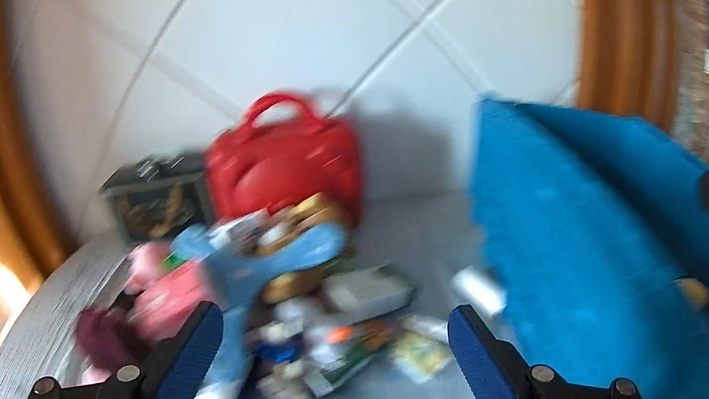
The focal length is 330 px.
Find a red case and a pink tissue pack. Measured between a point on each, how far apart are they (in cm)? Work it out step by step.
Red case: pixel (258, 167), depth ≈ 56.3 cm
Pink tissue pack: pixel (161, 310), depth ≈ 36.0 cm
Offset in the image plane ≈ 22.4 cm
Depth offset = 56.3 - 36.0 = 20.3 cm
Distance = sqrt(offset in the image plane^2 + depth offset^2) = sqrt(22.4^2 + 20.3^2) = 30.2 cm
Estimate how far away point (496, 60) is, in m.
0.64
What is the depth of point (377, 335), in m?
0.44
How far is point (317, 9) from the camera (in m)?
0.56
